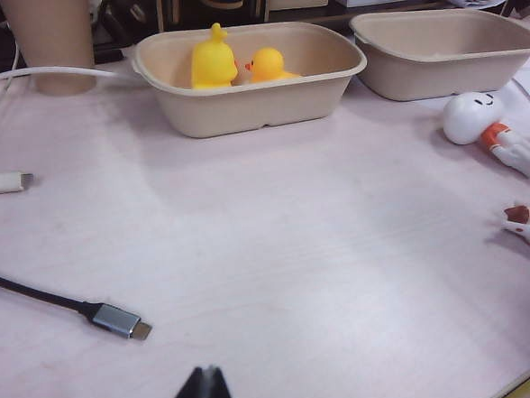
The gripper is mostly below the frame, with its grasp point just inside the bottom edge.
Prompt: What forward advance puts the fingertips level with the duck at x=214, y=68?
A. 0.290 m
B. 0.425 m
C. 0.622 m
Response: A

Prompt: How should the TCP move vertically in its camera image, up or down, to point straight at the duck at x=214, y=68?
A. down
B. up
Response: B

